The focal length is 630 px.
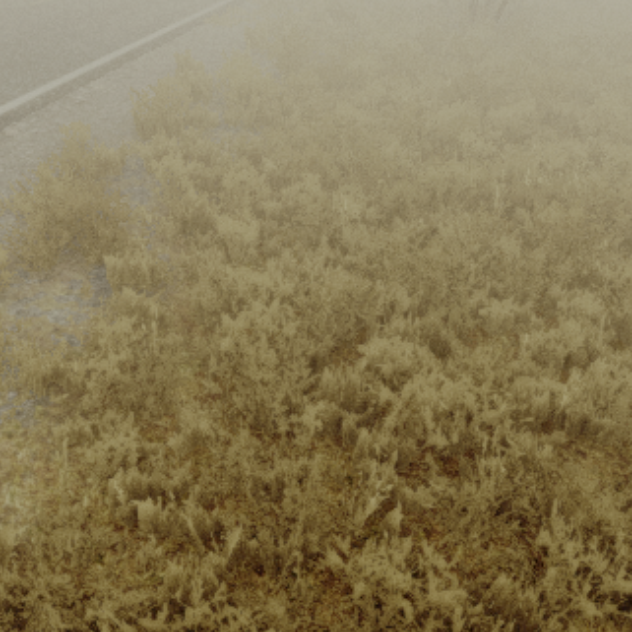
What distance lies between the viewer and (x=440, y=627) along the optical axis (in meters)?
3.02

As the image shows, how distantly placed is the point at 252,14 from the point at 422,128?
9.18m

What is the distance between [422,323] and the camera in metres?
5.09

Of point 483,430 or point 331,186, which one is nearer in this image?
point 483,430

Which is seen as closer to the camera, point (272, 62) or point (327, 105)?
point (327, 105)

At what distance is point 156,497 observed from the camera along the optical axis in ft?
12.8

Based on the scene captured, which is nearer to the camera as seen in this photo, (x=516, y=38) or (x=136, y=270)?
(x=136, y=270)

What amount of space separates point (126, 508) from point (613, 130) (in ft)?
28.6

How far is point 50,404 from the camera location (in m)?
4.42

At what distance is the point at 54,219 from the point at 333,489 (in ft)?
12.8

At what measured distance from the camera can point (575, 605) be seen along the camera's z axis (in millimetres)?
3054

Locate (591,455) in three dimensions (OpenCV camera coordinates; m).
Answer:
(1.92, 0.99, 4.49)

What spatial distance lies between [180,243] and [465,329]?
3.04 metres

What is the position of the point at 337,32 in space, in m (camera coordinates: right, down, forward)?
(0.41, -5.92, 13.57)

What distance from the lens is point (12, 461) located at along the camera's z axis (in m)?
3.99

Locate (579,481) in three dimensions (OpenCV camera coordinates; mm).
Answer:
(1371, 873, 3334)

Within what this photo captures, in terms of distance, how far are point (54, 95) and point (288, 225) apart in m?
5.63

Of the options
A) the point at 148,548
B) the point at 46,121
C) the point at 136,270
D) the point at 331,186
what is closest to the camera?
the point at 148,548

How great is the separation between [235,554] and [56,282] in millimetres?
3255

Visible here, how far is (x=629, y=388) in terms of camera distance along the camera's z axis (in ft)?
14.5

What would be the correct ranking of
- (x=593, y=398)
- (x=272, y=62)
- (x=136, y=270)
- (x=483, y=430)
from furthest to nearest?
(x=272, y=62) > (x=136, y=270) > (x=593, y=398) > (x=483, y=430)

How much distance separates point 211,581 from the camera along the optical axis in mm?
3117

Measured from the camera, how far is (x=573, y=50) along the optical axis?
12.8 meters
